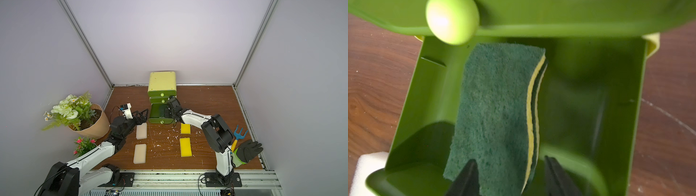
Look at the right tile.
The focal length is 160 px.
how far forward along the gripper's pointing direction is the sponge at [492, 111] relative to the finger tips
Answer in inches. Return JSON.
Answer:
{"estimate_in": 1.7}
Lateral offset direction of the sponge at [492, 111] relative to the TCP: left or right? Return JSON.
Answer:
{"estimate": "left"}
